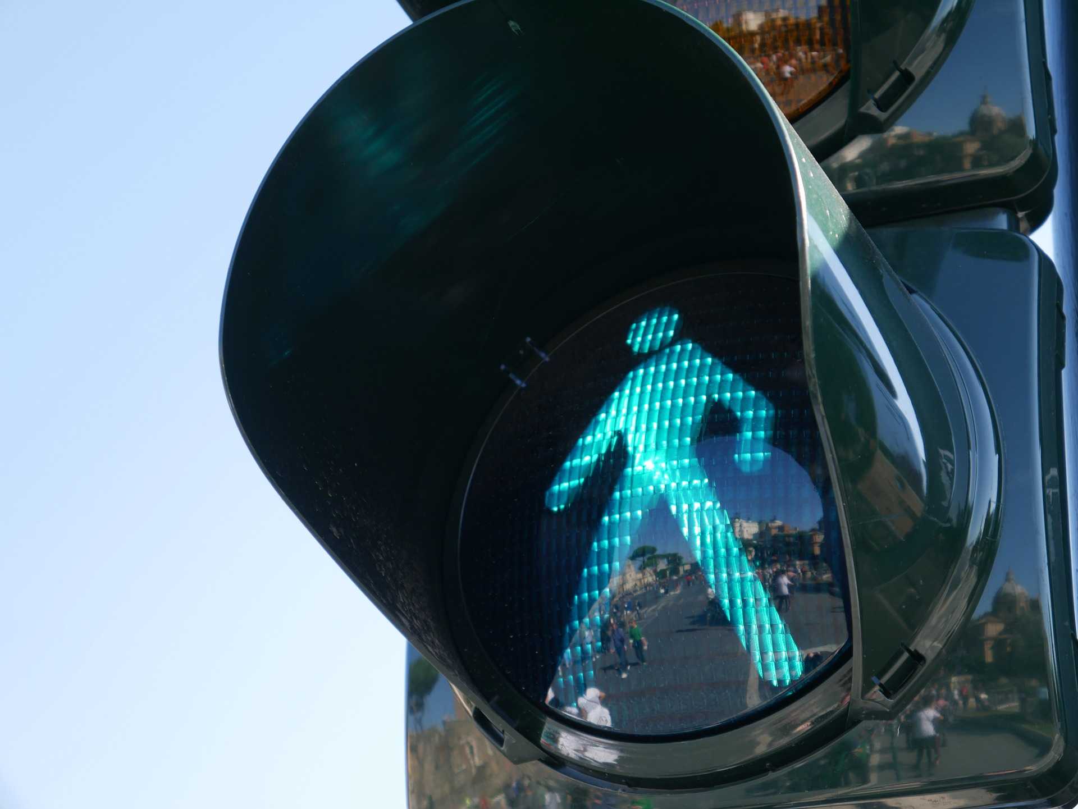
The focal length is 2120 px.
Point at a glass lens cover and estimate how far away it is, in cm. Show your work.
Pixel: (660, 515)
Endpoints: (618, 728), (708, 276)
Span in pixels = √((708 - 618)² + (728 - 276)²) = 461 px
Actual span ≈ 19.8 cm
Distance = focal length · actual span / span in pixels = 2120 · 19.8 / 461 = 91.1 cm
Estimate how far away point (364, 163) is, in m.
0.97
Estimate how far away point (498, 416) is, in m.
1.04
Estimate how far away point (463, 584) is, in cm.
99.8
